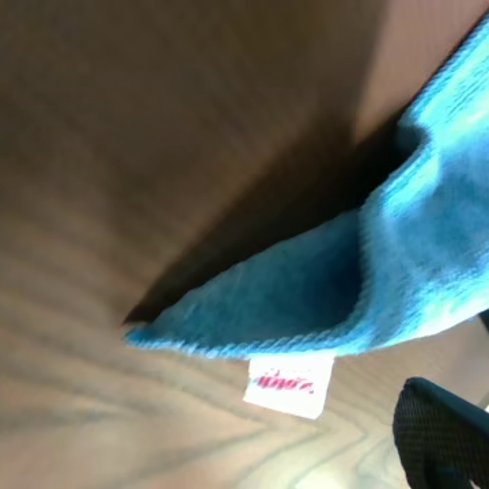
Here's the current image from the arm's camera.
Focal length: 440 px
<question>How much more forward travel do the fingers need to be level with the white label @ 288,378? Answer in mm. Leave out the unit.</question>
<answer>22</answer>
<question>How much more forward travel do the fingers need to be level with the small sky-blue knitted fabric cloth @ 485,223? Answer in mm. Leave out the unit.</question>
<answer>66</answer>
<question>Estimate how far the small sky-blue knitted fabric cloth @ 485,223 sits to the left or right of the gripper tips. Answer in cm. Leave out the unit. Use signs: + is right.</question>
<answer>10.3</answer>
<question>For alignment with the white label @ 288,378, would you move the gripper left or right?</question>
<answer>right</answer>
